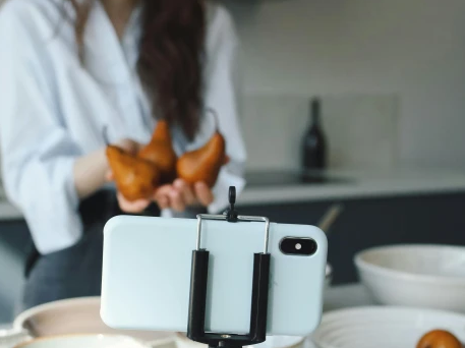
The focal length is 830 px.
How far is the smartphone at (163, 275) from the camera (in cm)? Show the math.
Opposite edges: (101, 271), (324, 281)
True size across the line of sight ≈ 13.8 cm
Size in pixels = √((324 - 101)² + (281 - 271)²) = 223 px
Distance = focal length · true size / size in pixels = 830 · 13.8 / 223 = 51.4 cm
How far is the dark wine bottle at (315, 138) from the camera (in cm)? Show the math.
Opposite edges: (314, 97), (313, 171)
True size across the line of sight ≈ 29.7 cm
Size in pixels = √((314 - 313)² + (171 - 97)²) = 74 px
Distance = focal length · true size / size in pixels = 830 · 29.7 / 74 = 333.1 cm
